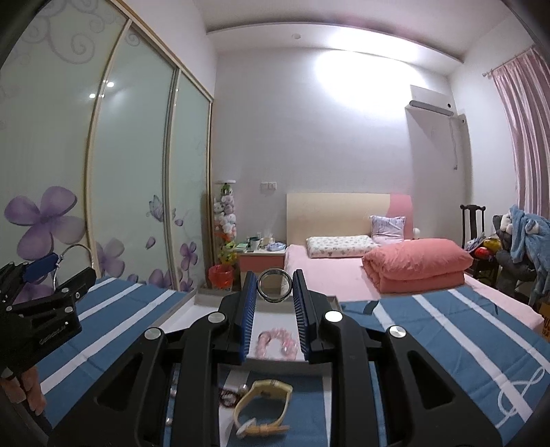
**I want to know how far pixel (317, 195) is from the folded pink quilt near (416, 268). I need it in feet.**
roughly 4.5ft

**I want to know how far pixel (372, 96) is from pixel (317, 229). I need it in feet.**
roughly 6.0ft

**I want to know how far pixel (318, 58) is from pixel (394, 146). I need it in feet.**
roughly 4.9ft

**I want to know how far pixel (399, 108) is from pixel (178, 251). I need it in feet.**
roughly 9.7ft

